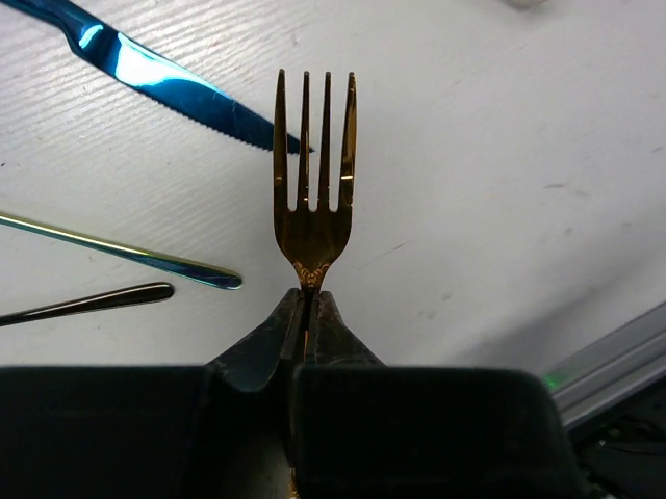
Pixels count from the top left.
Tell me the distance from the viewpoint to the slim iridescent handle @ [125, 253]. Roughly 8.4 inches
Tell me the distance from the viewpoint to the gold four-tined metal fork @ [313, 234]. Roughly 5.4 inches
Tell me the distance from the viewpoint to the black handle @ [88, 304]. Roughly 8.5 inches
Tell me the distance from the viewpoint to pixel [180, 21]. Roughly 7.4 inches
Tell me the distance from the viewpoint to the glossy blue serrated knife @ [156, 78]. Roughly 7.6 inches
Tell me the distance from the viewpoint to pixel [98, 136]. Roughly 7.6 inches
Estimate the distance from the camera to pixel [143, 60]. Roughly 7.4 inches
Is pixel [437, 57] nearer than 5 inches to the camera or not? Write 1 for yes and 0 for no. 0
